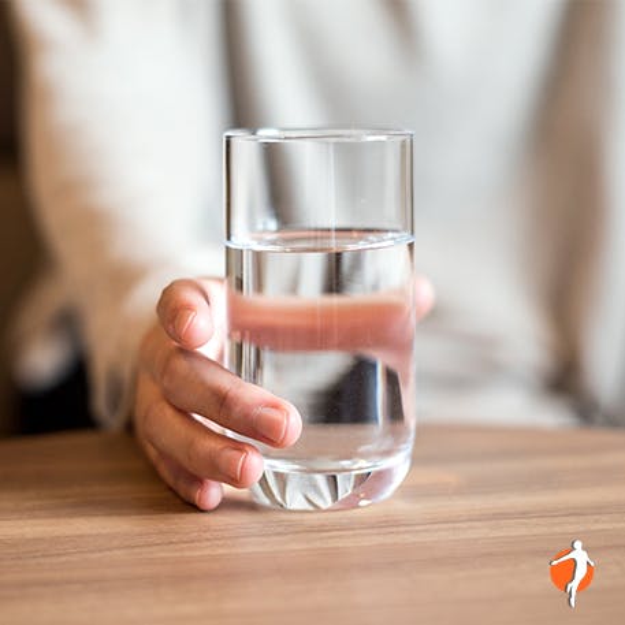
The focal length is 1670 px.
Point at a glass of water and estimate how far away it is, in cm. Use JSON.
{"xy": [326, 304], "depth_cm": 56.3}
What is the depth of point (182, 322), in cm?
58.1
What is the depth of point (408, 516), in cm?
57.5
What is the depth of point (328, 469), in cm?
57.4
